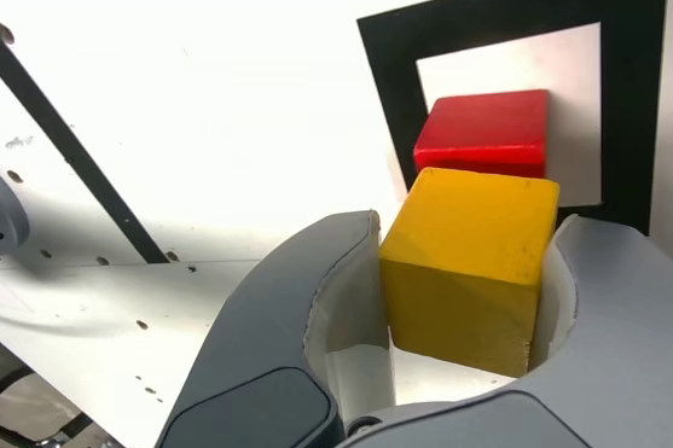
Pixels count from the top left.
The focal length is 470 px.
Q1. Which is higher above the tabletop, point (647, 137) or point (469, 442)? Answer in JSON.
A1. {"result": "point (469, 442)"}

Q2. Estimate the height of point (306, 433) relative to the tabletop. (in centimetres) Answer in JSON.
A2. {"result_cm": 14.5}

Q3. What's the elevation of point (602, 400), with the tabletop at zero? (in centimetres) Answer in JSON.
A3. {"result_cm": 13.3}

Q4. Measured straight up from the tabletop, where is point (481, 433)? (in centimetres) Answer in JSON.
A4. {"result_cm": 14.2}

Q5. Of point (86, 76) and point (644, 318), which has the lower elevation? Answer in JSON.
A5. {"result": "point (86, 76)"}

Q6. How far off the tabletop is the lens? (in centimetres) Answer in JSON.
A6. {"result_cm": 17.3}

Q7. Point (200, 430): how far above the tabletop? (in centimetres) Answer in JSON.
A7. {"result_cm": 14.8}

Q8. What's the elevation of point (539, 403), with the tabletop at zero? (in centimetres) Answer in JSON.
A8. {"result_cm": 13.6}

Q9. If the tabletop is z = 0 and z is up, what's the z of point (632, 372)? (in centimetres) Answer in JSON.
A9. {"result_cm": 12.8}

